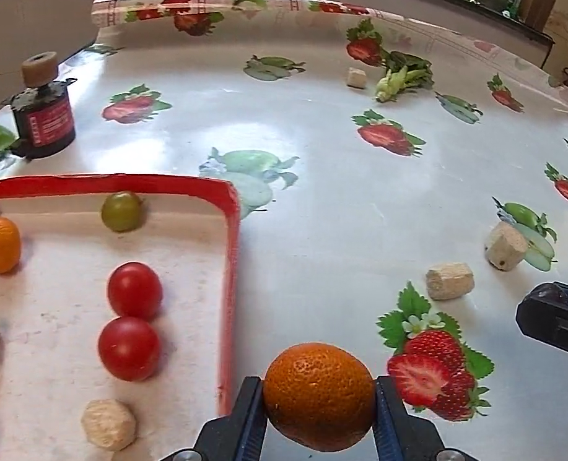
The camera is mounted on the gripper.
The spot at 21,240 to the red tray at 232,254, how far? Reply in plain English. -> The red tray at 232,254 lies at a distance from the spot at 21,240 of about 6.4 inches.
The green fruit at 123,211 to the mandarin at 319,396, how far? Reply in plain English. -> The mandarin at 319,396 lies at a distance from the green fruit at 123,211 of about 7.3 inches.
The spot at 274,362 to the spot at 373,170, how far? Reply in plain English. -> The spot at 373,170 lies at a distance from the spot at 274,362 of about 9.9 inches.
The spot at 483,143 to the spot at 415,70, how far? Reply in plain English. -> The spot at 415,70 lies at a distance from the spot at 483,143 of about 5.8 inches.
